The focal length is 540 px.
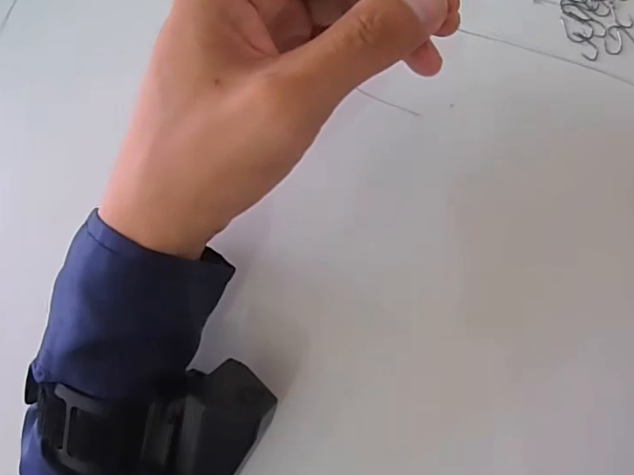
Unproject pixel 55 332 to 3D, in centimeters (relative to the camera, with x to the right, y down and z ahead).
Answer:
(-9.6, 3.0, 17.7)

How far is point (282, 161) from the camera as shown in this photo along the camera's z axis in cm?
15.5

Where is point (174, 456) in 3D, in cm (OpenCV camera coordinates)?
(-6.0, 8.5, 19.7)

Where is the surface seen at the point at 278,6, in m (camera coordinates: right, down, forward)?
(-0.015, -0.078, 0.167)

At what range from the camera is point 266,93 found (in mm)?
142

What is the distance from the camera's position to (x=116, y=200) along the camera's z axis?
16.5cm

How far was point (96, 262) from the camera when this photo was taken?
16.8 cm

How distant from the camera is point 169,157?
0.15m

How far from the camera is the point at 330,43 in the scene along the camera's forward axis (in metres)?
0.15

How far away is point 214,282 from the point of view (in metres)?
0.21

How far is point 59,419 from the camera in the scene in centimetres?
18.0

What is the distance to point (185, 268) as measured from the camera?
18.7 centimetres
